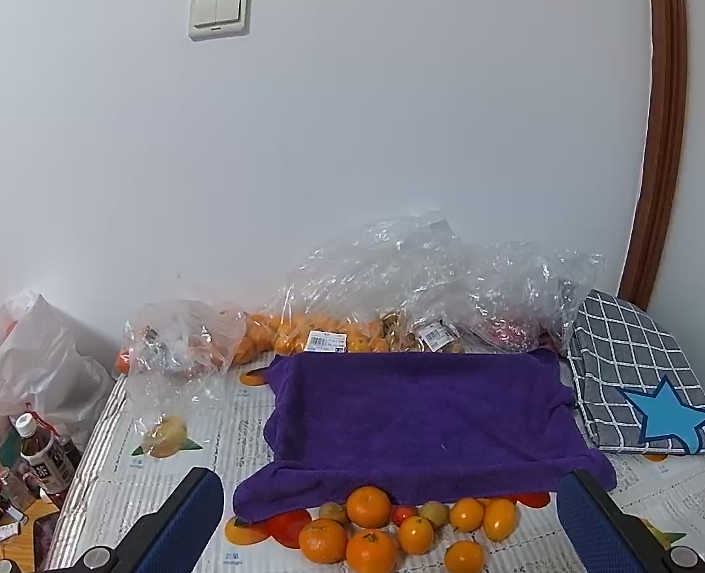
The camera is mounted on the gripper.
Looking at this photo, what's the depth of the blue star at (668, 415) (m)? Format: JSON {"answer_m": 0.403}
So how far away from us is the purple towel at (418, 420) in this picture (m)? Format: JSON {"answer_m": 0.451}
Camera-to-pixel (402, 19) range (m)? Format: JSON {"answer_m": 0.516}
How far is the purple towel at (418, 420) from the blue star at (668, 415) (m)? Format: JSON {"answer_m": 0.361}
